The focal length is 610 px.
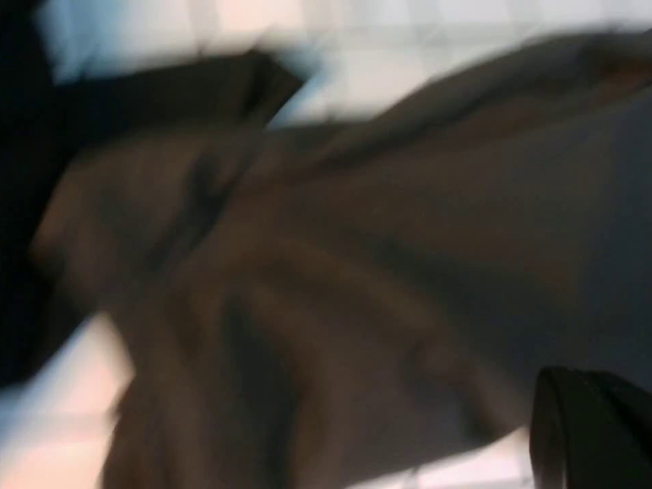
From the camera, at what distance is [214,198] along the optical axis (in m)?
0.233

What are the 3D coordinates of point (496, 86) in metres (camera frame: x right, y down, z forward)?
(0.071, -0.066, 0.255)

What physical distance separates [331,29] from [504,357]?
154 mm

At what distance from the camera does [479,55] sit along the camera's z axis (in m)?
0.273

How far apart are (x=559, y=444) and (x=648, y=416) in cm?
1.7

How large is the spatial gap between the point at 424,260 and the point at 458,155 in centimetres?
4.6

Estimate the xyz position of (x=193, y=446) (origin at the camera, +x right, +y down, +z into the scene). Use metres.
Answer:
(-0.046, 0.070, 0.214)

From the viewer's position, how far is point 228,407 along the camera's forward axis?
21.7 cm

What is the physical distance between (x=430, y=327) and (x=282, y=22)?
0.140 metres

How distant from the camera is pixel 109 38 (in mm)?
244

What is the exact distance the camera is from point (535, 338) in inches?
9.16

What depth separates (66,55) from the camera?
0.238 metres

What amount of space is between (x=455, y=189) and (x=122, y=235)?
127mm

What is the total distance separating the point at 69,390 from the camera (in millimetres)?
221

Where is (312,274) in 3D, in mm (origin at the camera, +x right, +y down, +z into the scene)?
(-5, 11, 232)

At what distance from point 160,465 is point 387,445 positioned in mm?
79

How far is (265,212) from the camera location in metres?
0.236

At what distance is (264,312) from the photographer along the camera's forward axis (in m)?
0.230
